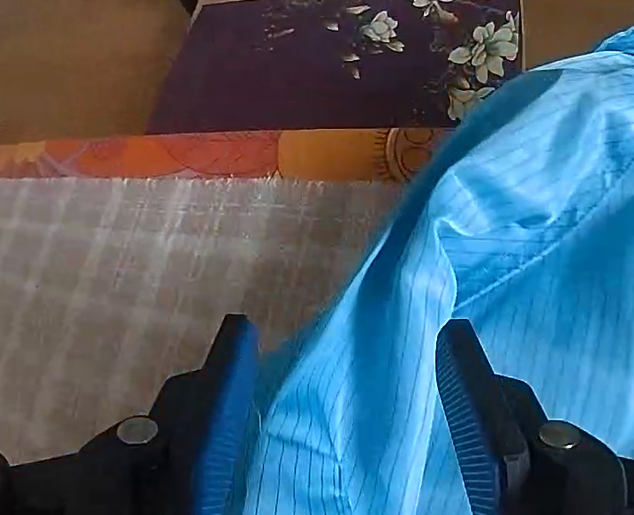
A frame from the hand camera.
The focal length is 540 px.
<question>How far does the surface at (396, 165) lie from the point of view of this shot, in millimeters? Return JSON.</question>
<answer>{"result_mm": 225}</answer>
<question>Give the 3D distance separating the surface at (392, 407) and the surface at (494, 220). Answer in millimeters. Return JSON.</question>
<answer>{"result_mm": 68}</answer>
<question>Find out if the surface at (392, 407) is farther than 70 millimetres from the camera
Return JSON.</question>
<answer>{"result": true}</answer>
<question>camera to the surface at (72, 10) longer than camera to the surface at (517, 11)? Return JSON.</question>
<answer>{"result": true}</answer>
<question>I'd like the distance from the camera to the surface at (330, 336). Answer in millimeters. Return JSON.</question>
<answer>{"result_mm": 167}</answer>
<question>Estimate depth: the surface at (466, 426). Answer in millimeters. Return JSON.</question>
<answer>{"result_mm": 92}</answer>
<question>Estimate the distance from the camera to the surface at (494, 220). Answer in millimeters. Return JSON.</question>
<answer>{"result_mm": 171}</answer>
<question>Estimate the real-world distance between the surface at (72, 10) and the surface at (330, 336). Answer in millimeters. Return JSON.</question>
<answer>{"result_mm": 1116}</answer>
